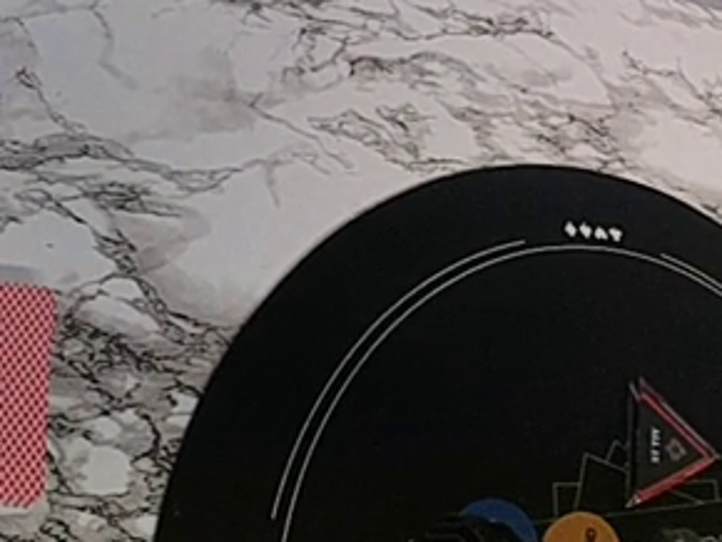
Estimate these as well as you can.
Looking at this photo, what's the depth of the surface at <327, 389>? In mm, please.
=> around 375 mm
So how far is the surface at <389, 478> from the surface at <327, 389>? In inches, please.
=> around 1.9 in
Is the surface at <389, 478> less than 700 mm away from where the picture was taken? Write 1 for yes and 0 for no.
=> 1
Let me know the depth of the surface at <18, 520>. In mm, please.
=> around 305 mm
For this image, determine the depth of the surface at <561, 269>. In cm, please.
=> around 45.3 cm
